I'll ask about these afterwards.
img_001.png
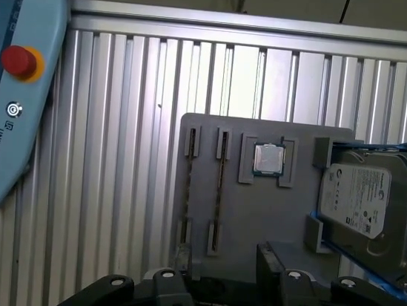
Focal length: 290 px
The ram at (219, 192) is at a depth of 13.5 inches.
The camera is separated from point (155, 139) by 13.8 inches.
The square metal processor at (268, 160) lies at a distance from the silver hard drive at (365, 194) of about 4.3 inches.
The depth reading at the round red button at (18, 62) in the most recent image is 11.4 inches.
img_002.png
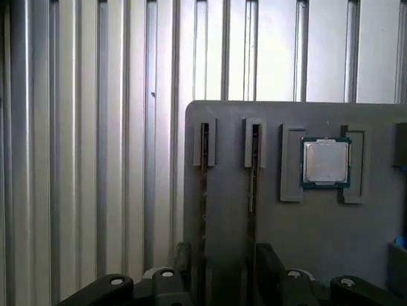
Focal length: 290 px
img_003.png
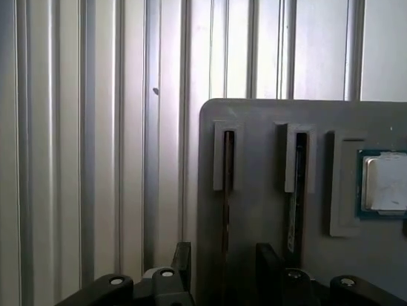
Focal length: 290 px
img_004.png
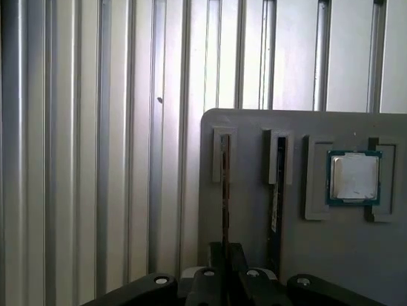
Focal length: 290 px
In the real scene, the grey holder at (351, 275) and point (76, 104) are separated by 9.2 inches, point to point.
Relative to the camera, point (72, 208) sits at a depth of 8.5 inches.
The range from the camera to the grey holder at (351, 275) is 8.2 inches.
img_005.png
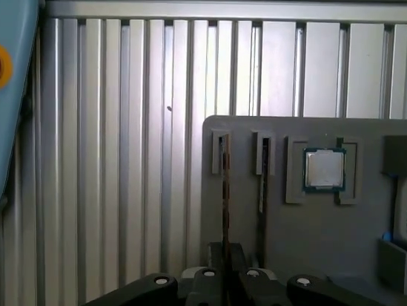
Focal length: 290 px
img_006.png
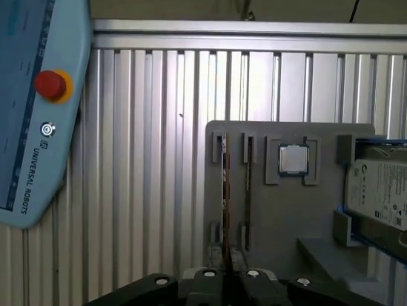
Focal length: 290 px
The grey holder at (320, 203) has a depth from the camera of 14.0 inches.
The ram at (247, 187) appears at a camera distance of 14.0 inches.
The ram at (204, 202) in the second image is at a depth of 9.1 inches.
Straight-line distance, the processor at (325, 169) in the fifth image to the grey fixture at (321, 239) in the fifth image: 2.6 inches.
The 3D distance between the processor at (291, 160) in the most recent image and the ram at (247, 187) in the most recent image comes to 2.4 inches.
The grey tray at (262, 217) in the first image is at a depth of 13.7 inches.
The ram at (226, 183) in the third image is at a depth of 6.4 inches.
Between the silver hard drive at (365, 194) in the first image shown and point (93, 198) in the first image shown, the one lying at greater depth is point (93, 198) in the first image shown.
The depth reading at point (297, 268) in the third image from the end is 8.2 inches.
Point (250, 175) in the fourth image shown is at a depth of 8.1 inches.
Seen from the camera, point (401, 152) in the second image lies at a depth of 8.4 inches.
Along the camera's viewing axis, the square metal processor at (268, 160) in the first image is 13.2 inches out.
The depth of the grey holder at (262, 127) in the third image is 6.6 inches.
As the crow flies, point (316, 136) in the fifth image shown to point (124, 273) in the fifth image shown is 8.4 inches.
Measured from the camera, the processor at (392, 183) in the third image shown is 6.1 inches away.
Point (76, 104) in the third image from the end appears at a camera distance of 8.4 inches.
